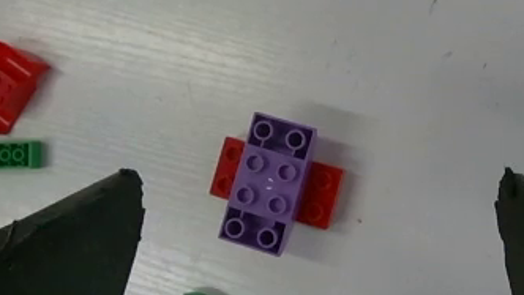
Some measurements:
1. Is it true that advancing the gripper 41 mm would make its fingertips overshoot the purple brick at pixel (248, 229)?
No.
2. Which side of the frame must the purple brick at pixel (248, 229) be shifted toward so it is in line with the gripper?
Right.
